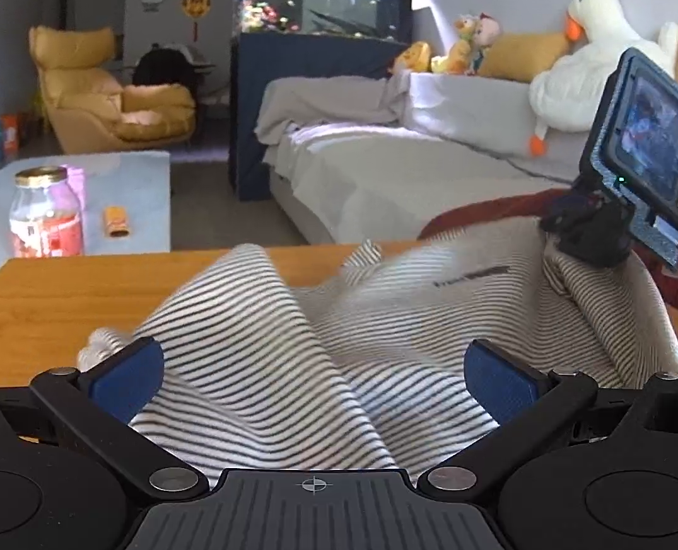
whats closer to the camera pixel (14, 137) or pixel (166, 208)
Pixel (166, 208)

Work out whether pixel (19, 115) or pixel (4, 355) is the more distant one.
Pixel (19, 115)

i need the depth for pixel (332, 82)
7 ft

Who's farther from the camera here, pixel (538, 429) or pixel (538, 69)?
Pixel (538, 69)

